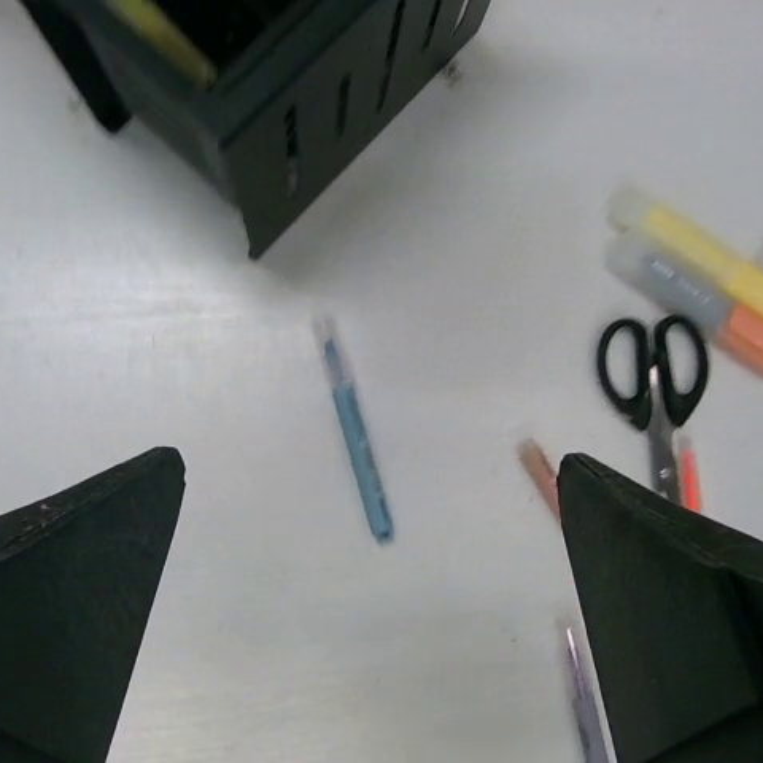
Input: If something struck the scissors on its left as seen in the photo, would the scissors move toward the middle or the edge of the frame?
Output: The edge
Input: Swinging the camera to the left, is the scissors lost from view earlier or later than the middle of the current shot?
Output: Earlier
